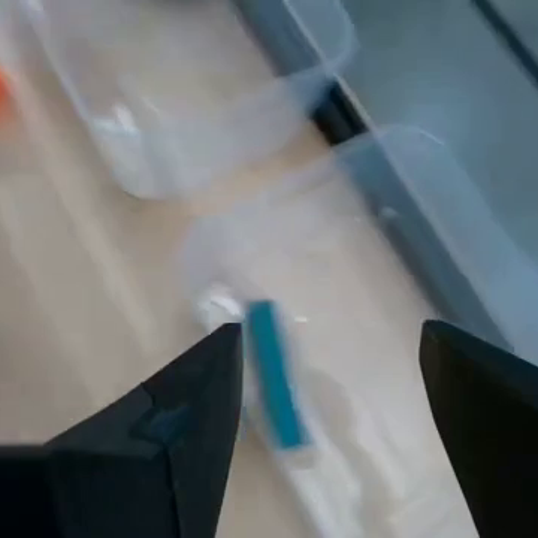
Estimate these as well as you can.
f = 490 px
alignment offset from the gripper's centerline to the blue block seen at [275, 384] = 1.5 centimeters to the left, 8.0 centimeters down
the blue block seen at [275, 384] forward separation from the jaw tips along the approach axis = 10.6 centimeters
